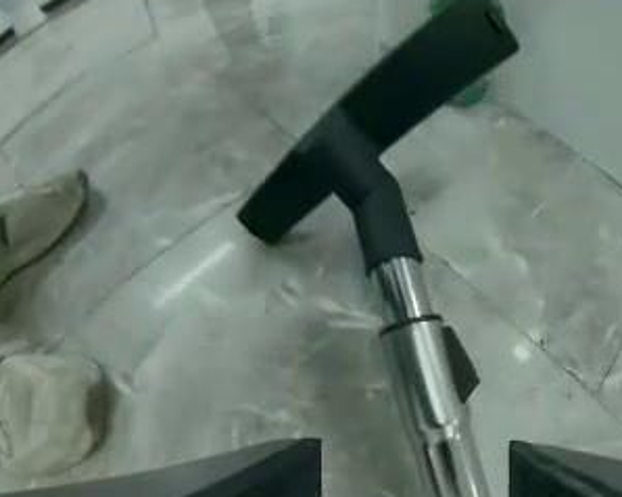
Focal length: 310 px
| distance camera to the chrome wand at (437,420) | 14 cm |
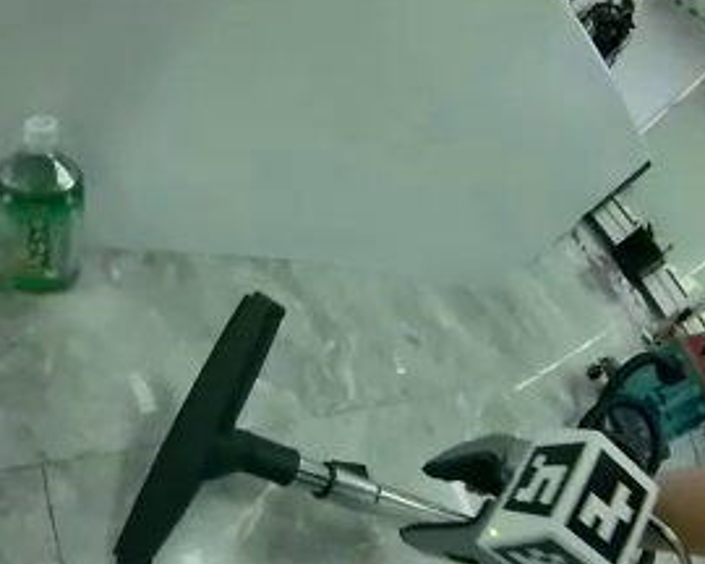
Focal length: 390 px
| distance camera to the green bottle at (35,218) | 34 cm |
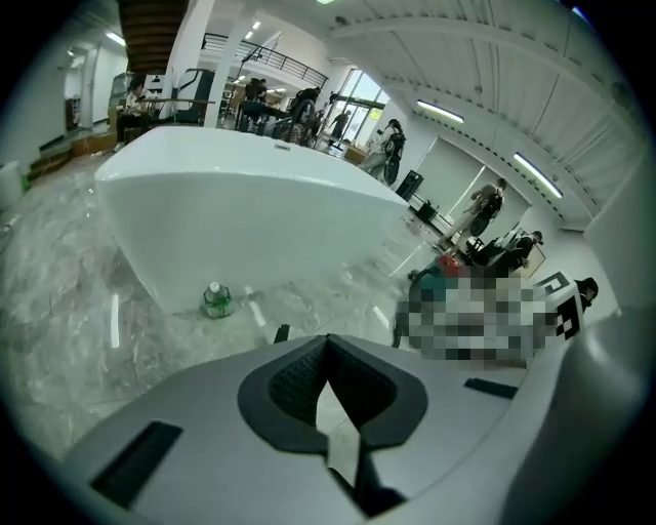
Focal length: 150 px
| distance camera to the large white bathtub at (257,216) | 45 cm |
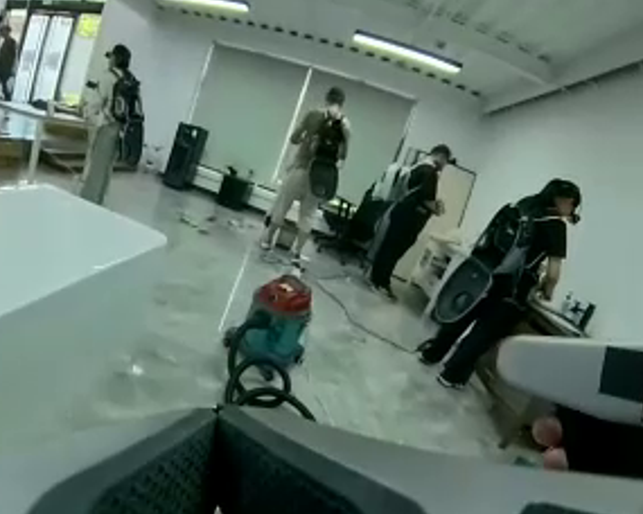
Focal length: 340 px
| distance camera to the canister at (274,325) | 171 cm |
